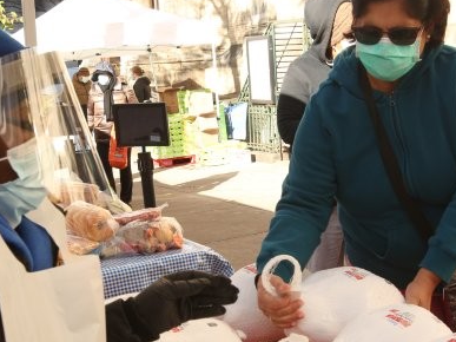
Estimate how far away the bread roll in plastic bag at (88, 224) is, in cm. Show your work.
Opposite edges: (65, 212), (118, 228)
Physical span ~ 24.0 cm
Span in the image = sqrt((118 - 65)**2 + (228 - 212)**2) = 55 px
Focal length ~ 740 px
Depth = focal length * physical span / span in the image = 740 * 24.0 / 55 = 322.9 cm
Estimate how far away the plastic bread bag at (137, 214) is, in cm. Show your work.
Opposite edges: (114, 217), (168, 206)
Physical span ~ 25.5 cm
Span in the image = sqrt((168 - 114)**2 + (217 - 206)**2) = 55 px
Depth = focal length * physical span / span in the image = 740 * 25.5 / 55 = 343.1 cm
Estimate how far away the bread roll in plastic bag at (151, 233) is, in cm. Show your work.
Opposite edges: (121, 241), (182, 230)
Physical span ~ 28.0 cm
Span in the image = sqrt((182 - 121)**2 + (241 - 230)**2) = 62 px
Depth = focal length * physical span / span in the image = 740 * 28.0 / 62 = 334.2 cm
